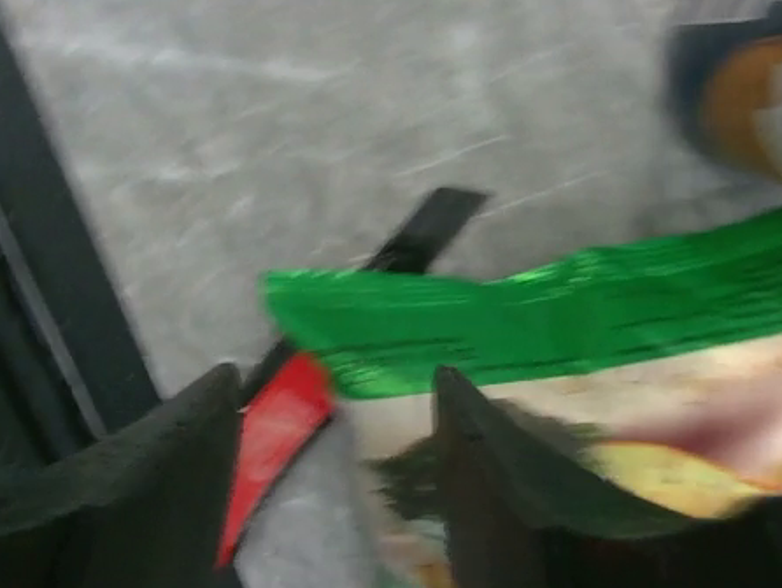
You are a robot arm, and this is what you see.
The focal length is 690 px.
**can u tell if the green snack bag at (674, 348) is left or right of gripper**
right

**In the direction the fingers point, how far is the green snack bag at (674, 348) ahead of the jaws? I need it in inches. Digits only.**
1.2

